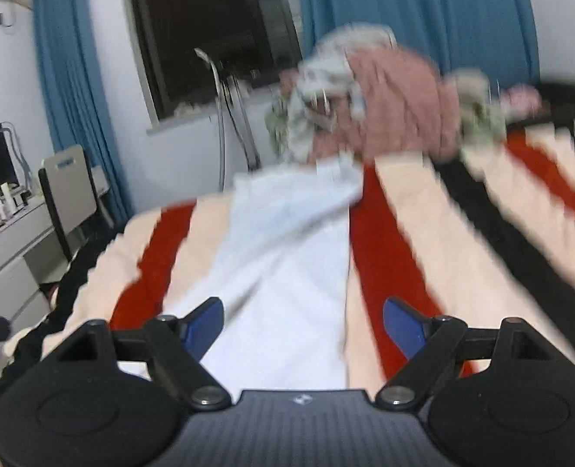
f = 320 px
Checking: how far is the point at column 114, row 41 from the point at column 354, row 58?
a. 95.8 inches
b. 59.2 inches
b. 59.2 inches
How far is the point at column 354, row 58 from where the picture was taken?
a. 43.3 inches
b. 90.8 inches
a. 43.3 inches
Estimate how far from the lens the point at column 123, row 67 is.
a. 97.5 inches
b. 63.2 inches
b. 63.2 inches
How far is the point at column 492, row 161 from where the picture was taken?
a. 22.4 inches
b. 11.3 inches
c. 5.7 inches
a. 22.4 inches
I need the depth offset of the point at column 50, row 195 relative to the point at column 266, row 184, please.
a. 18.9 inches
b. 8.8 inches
a. 18.9 inches
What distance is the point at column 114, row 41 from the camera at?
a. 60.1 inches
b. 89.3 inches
a. 60.1 inches
